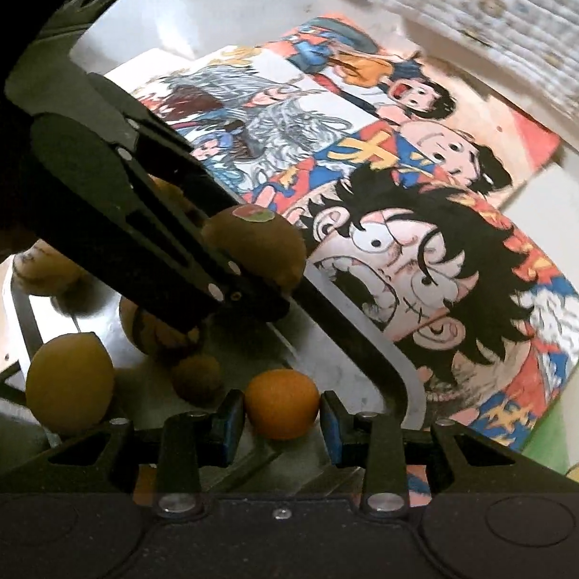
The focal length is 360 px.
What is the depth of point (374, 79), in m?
0.332
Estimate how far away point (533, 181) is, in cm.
26.4
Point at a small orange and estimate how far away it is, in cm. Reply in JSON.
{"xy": [282, 398], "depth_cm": 14.1}
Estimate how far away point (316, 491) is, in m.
0.170
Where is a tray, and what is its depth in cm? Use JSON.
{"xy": [378, 362], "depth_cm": 19.8}
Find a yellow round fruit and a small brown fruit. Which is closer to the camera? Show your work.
Yellow round fruit: pixel (69, 384), depth ~ 16.6 cm
Small brown fruit: pixel (197, 376), depth ~ 18.9 cm
Compare the depths: 16.6 < 18.9
Answer: yellow round fruit
